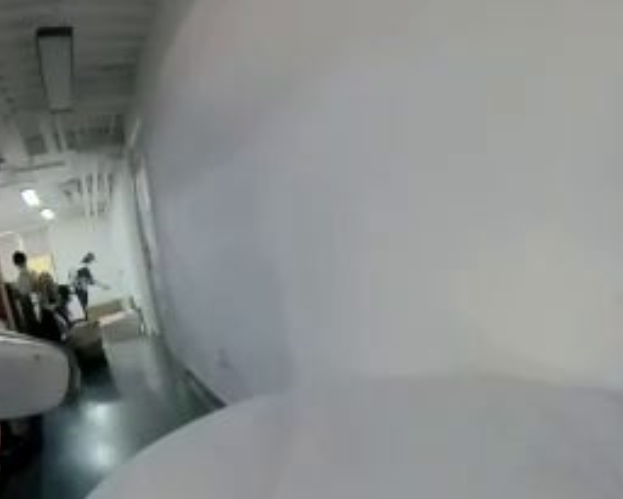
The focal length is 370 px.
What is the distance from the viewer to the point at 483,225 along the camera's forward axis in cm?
52.2

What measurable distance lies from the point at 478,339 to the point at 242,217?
37.88 inches

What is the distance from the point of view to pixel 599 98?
0.362 metres

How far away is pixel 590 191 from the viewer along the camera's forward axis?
0.381 metres

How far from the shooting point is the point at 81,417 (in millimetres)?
2252

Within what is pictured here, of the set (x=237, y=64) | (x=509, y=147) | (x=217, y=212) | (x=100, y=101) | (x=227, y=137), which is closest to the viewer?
(x=509, y=147)

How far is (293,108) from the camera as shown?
953mm

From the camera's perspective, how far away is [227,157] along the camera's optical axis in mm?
1370

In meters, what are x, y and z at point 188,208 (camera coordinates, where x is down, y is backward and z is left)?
(-0.223, -1.929, 0.629)

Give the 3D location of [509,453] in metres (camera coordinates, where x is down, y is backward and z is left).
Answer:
(0.193, -0.283, -0.192)

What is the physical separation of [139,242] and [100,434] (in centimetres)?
216.9

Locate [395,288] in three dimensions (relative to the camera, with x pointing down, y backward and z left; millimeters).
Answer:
(72, -698, -162)

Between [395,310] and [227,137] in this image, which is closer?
[395,310]

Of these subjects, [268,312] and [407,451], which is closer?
[407,451]

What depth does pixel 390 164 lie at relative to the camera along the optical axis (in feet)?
2.231

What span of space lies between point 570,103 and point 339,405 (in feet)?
1.615

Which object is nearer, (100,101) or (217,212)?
(217,212)

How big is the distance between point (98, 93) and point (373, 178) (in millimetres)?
3271

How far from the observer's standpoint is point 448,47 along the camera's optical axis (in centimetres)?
54.2

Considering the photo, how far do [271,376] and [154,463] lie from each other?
97.0 cm

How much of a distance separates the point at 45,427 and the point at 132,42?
282.6 cm

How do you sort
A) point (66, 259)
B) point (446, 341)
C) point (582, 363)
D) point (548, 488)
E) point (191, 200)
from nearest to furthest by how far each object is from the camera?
1. point (548, 488)
2. point (582, 363)
3. point (446, 341)
4. point (191, 200)
5. point (66, 259)

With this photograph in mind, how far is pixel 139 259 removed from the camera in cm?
388.6
